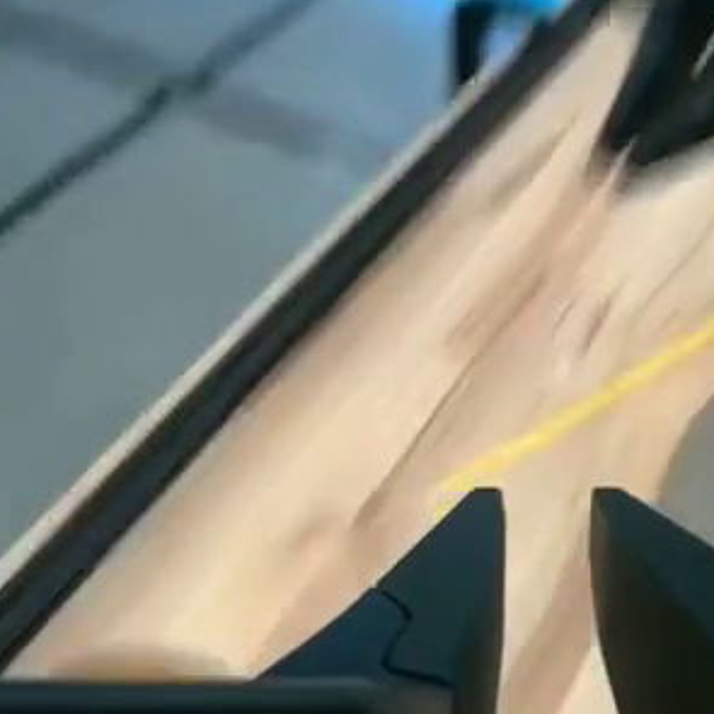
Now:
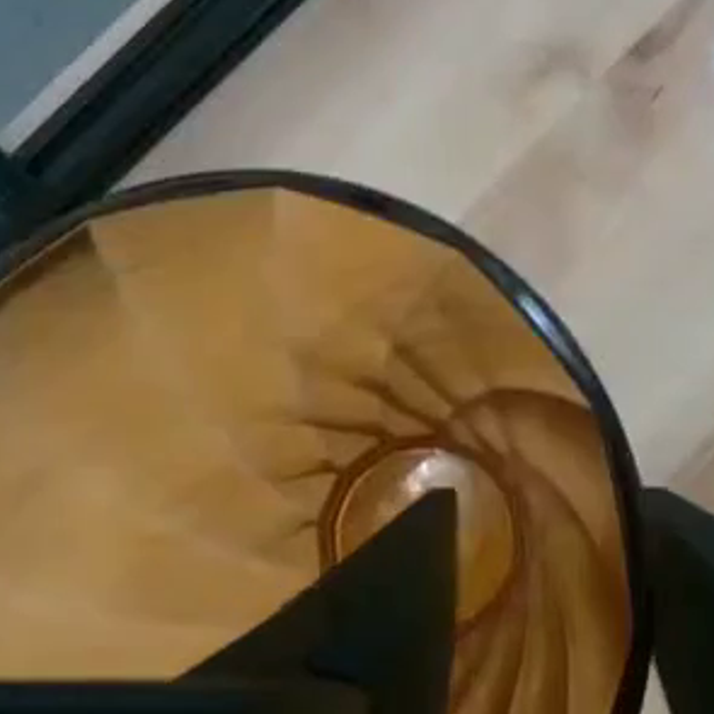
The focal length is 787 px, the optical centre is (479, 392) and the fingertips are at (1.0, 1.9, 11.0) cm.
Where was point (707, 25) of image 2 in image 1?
[407, 486]
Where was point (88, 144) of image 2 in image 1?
out of view
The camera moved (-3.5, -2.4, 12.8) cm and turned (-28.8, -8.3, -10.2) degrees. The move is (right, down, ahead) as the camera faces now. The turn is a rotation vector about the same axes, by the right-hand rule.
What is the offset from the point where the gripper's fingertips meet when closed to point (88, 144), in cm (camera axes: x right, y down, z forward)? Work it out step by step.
In image 1: out of view, so can't triangulate
Depth ≈ 24.3 cm
Right of the camera ≈ -12.2 cm
Down from the camera ≈ -7.8 cm
From the fingertips = (right, down, depth) − fingertips = (-12.2, -7.8, 24.3) − (1.0, 1.9, 11.0) = (-13.2, -9.7, 13.3) cm
Would closing now pinch that exact spot? no
